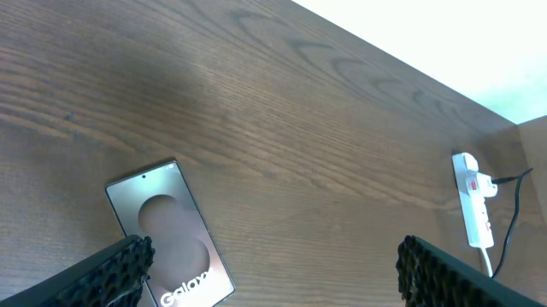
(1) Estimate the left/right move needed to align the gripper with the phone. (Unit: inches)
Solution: left 5.0
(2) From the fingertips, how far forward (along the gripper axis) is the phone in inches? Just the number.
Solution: 6.5
